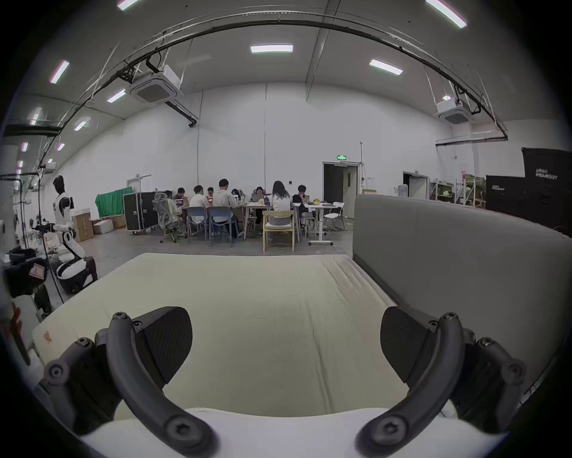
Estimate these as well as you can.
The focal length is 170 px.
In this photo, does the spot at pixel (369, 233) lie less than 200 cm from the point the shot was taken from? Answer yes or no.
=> Yes.
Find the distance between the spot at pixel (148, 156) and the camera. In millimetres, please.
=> Around 5242 mm.
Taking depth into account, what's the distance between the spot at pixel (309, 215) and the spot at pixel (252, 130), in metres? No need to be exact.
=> Around 4.00 m.
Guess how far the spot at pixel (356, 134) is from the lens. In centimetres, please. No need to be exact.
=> Around 555 cm.
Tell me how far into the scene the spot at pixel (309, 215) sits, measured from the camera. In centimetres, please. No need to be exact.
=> Around 377 cm.
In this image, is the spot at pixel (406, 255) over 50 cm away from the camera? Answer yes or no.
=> Yes.
